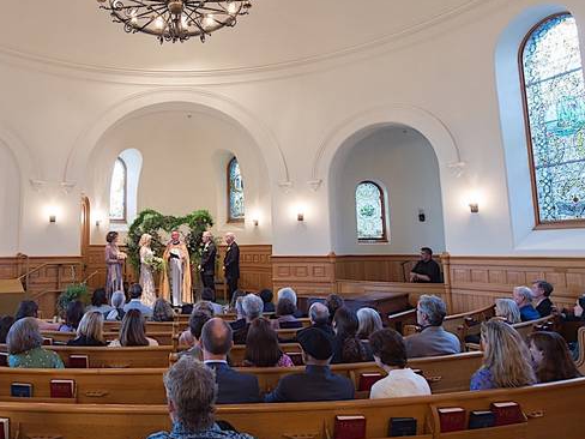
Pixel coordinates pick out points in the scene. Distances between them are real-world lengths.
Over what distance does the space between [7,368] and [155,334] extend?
109 inches

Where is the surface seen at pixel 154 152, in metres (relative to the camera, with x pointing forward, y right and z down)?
(14.00, -3.80, -1.82)

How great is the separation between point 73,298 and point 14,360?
5.40 m

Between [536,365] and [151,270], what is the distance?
26.7ft

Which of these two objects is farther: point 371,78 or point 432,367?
point 371,78

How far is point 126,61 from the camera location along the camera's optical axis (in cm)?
1090

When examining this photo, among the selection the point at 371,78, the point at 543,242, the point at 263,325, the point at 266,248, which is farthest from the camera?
the point at 266,248

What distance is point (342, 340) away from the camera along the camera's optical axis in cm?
444

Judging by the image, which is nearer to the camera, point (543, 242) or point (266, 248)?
point (543, 242)

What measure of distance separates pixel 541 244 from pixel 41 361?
7.77 m

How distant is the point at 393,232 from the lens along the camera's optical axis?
13.8 metres

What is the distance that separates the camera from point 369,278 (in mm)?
13462

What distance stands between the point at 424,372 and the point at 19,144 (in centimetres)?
867

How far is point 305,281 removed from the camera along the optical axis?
11.3 m

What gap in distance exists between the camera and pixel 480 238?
9.72 metres

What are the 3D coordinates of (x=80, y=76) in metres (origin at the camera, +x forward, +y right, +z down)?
(10.60, -4.53, -3.07)

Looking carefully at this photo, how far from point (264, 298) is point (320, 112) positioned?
4.78 m

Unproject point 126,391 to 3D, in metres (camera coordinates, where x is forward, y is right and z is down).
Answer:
(3.42, -1.10, 1.13)

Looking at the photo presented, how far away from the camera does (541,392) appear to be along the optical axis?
3.30m

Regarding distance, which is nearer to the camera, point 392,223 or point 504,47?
point 504,47

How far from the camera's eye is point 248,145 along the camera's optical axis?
1303cm

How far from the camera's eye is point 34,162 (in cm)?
981

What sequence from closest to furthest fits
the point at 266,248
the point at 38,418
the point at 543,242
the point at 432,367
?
the point at 38,418 → the point at 432,367 → the point at 543,242 → the point at 266,248
